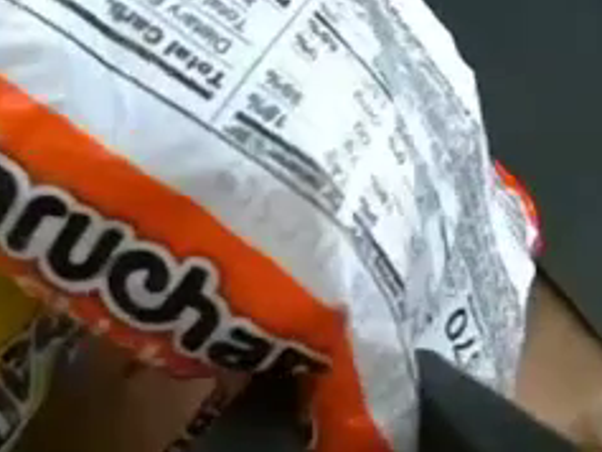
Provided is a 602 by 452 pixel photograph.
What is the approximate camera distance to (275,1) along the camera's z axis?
0.092 m

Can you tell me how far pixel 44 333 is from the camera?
0.363 ft

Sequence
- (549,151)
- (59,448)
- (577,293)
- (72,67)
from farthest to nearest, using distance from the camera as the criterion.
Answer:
(577,293)
(549,151)
(59,448)
(72,67)

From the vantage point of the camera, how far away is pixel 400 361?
0.290 feet

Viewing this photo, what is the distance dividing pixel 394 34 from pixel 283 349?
0.044m

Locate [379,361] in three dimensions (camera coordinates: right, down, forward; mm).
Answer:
(8, 14, 87)

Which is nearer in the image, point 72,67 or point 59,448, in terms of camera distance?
point 72,67

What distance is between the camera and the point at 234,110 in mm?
83

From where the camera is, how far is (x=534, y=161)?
224 mm

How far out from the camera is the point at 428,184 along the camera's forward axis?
0.101 meters

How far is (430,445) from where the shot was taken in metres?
0.085

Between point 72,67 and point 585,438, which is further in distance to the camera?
point 585,438

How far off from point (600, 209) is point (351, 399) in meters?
0.159

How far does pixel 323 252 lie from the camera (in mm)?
83

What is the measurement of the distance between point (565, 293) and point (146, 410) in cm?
16.0

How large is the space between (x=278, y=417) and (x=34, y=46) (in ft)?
0.144

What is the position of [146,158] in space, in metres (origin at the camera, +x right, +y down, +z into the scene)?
(-0.015, -0.006, 0.078)

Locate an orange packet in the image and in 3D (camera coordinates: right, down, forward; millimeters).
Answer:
(128, 191), at (-17, -3, 78)
